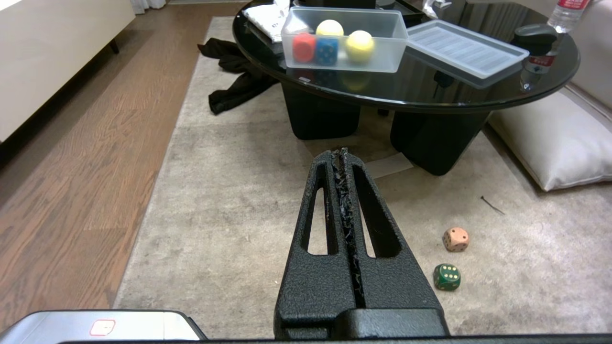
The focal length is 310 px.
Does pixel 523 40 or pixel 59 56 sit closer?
pixel 523 40

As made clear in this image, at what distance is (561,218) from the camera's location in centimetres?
89.9

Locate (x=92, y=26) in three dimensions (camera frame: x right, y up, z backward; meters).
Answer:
(-0.966, 0.647, -1.389)

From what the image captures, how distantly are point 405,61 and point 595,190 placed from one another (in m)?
0.805

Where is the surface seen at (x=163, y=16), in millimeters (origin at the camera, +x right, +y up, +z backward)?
(-975, 1042, -2100)

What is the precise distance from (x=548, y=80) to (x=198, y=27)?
191.0cm

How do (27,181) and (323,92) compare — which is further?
(27,181)

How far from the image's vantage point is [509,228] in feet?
2.871

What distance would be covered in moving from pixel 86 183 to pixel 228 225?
51.4 centimetres

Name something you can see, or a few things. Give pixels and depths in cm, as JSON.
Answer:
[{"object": "dark green die", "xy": [446, 277], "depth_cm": 71.6}, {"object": "cream die", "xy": [455, 240], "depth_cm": 79.7}]

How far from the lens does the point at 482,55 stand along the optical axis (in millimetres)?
716

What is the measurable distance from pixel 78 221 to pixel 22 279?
18.3 cm

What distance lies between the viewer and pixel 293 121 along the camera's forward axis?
1.090 m

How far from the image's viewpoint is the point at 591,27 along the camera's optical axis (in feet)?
3.530

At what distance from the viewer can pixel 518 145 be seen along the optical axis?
1042 millimetres

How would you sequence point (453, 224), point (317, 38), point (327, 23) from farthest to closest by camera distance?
point (453, 224), point (327, 23), point (317, 38)

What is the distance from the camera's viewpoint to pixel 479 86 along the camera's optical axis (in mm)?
625

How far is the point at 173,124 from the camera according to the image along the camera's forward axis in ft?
4.009
